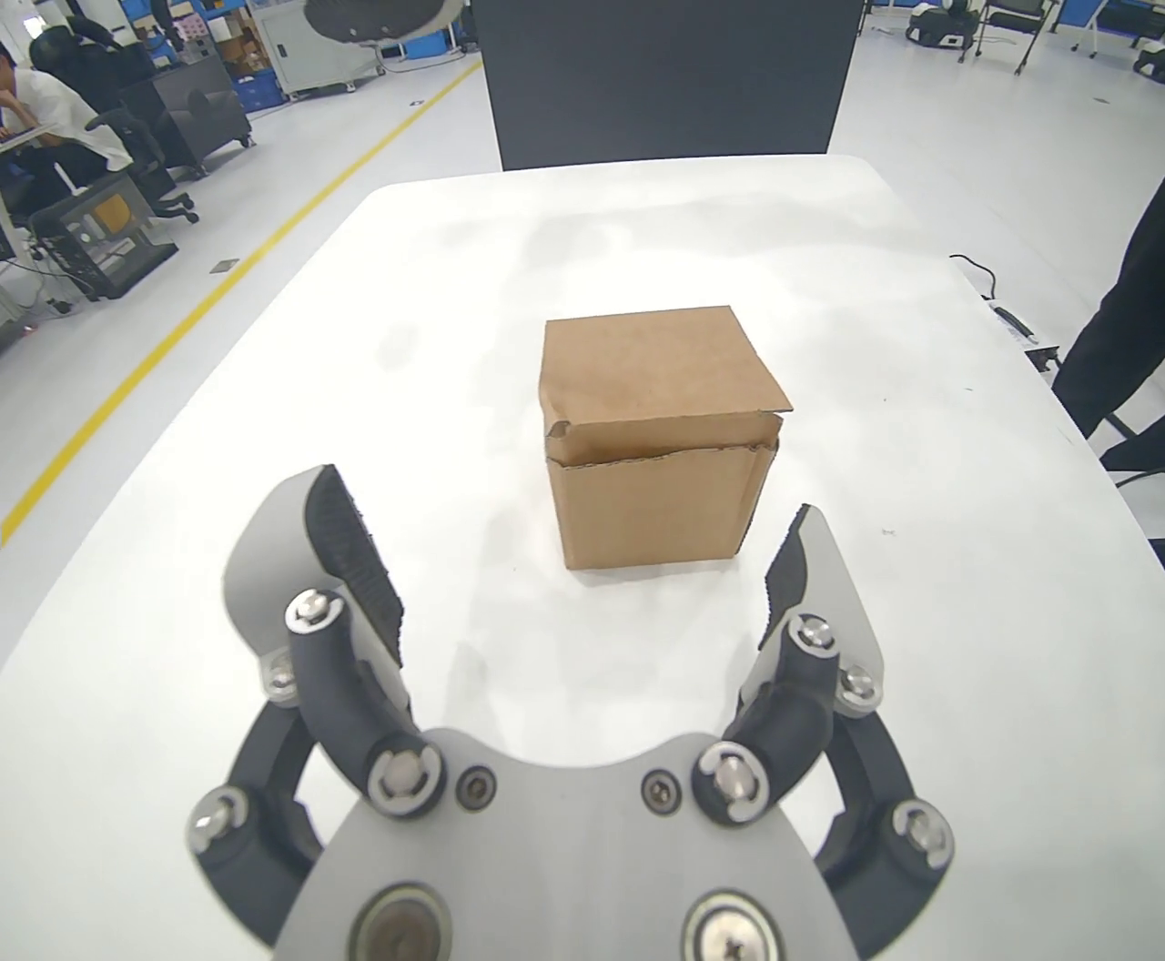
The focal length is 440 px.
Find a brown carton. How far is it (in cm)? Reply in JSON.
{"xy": [661, 411], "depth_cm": 13.9}
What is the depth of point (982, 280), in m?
1.444
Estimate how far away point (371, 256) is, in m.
0.434
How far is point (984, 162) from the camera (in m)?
2.082
